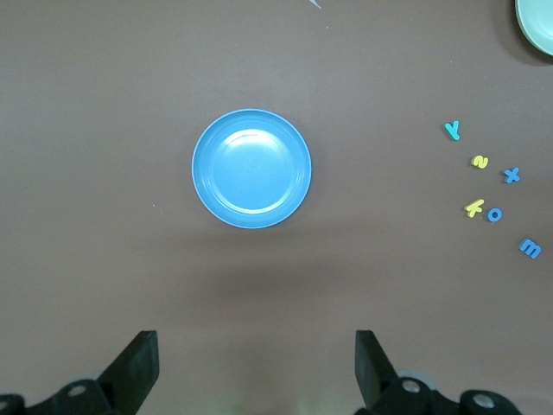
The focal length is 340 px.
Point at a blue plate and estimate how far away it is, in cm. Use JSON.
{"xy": [251, 159], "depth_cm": 56.8}
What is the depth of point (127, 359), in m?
0.123
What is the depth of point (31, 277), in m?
0.602
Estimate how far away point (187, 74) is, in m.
0.549
